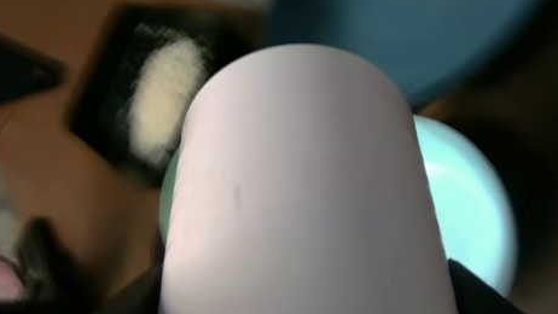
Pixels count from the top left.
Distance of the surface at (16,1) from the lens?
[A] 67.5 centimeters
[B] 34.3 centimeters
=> A
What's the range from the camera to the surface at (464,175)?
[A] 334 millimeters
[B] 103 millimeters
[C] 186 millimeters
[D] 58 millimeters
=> C
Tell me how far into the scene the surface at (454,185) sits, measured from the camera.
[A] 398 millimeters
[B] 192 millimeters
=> B
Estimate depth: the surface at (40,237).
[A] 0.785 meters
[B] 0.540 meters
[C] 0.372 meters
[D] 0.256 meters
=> B
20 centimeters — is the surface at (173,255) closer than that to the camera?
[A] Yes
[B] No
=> A
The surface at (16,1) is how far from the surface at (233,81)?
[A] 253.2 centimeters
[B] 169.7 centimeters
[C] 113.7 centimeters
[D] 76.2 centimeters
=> D
